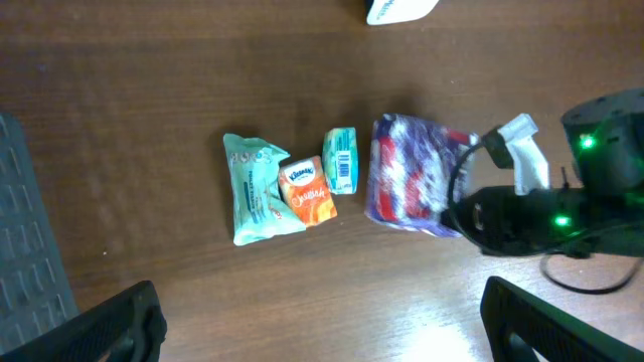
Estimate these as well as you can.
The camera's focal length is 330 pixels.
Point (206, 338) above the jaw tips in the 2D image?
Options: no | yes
no

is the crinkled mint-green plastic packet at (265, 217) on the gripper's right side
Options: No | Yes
No

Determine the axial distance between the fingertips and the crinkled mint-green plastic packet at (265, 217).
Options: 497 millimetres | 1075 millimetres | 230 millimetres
230 millimetres

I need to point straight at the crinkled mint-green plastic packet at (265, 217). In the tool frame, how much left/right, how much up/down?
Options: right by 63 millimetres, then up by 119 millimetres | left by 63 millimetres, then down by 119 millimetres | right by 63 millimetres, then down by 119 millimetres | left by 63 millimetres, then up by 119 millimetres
left by 63 millimetres, then down by 119 millimetres

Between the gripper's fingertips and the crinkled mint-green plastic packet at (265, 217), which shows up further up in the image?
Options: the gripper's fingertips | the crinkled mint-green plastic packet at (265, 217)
the crinkled mint-green plastic packet at (265, 217)

